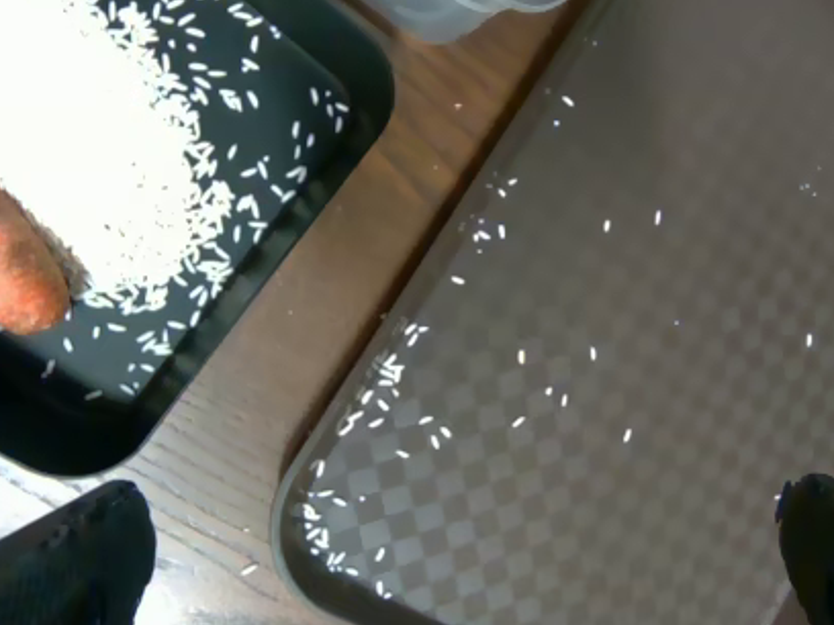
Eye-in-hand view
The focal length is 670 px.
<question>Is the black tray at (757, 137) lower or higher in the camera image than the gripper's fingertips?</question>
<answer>higher</answer>
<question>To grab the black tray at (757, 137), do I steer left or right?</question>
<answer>right</answer>
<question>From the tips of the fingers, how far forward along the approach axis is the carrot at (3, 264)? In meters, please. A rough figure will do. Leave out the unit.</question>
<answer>0.13</answer>
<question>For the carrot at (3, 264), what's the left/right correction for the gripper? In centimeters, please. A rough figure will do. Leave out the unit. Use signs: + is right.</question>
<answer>-15</answer>
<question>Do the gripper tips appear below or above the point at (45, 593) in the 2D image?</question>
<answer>above</answer>
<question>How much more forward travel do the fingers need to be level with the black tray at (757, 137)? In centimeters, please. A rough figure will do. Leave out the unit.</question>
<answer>27</answer>
